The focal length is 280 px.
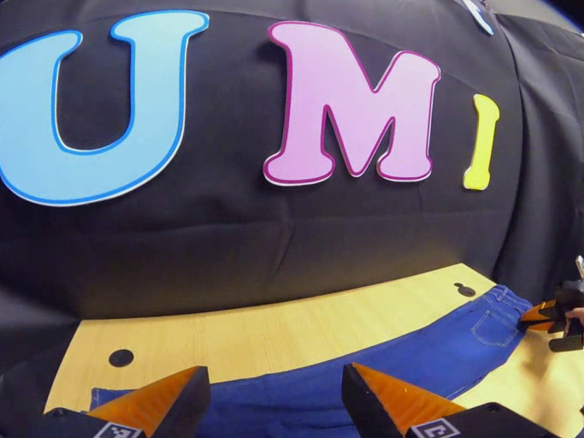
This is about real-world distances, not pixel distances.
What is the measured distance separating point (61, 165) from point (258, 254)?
1.140ft

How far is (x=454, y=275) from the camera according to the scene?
0.666m

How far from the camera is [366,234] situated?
1.676 feet

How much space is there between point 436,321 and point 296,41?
613 mm

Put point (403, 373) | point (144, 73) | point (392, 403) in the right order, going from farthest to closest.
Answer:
point (403, 373) > point (144, 73) > point (392, 403)

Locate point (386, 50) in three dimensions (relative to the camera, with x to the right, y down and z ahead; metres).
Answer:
(0.156, -0.315, 0.344)

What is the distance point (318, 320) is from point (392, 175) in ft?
1.116

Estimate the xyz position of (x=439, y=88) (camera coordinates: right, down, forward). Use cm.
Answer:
(28.4, -29.1, 41.5)

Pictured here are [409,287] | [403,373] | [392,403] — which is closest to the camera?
[392,403]

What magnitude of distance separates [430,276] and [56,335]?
0.915 meters

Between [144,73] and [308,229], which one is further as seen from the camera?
[308,229]

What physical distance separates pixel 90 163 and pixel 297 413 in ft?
1.551

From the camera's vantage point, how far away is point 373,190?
1.510ft

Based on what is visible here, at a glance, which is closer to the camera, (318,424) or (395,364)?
(318,424)

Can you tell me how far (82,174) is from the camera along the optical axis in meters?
0.276

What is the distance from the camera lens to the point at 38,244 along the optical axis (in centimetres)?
28.7

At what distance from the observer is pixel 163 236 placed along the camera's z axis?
375mm

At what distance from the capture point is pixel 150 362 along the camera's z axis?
359mm

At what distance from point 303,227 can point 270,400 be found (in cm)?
31.5

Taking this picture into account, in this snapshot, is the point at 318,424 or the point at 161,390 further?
the point at 318,424

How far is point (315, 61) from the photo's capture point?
31.8 cm

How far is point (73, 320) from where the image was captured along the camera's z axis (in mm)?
393

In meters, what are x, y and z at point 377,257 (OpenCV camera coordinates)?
(0.183, 0.091, 0.558)
